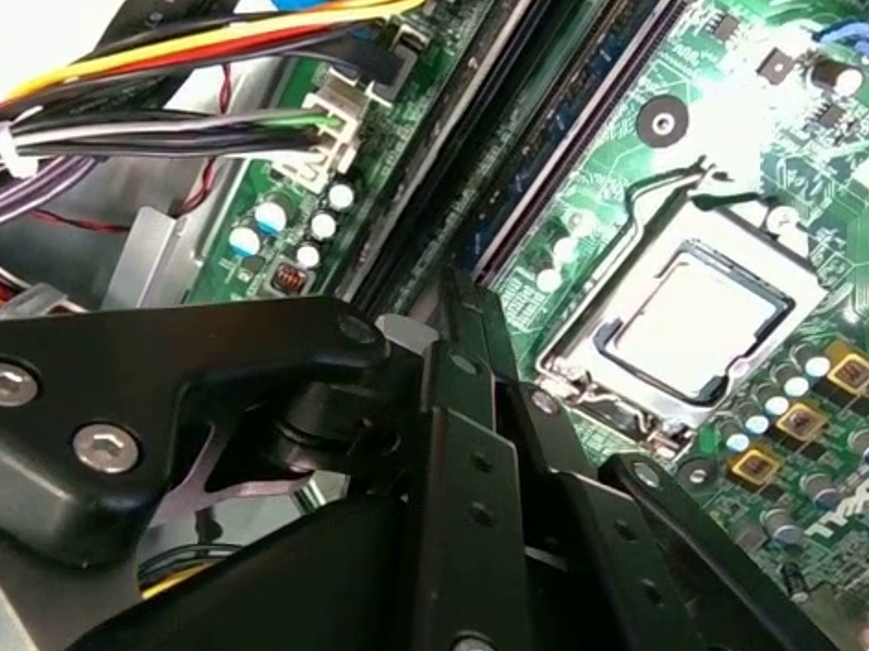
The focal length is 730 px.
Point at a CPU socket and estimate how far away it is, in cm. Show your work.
Pixel: (709, 292)
Edge pixels: (600, 418), (765, 202)
Size in the image = sqrt((765 - 600)**2 + (418 - 202)**2) = 272 px
Actual size ~ 7.1 cm
Distance from the camera = focal length * actual size / size in the image = 730 * 7.1 / 272 = 19.1 cm
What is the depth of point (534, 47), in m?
0.16
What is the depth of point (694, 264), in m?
0.18
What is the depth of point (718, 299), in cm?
18.6
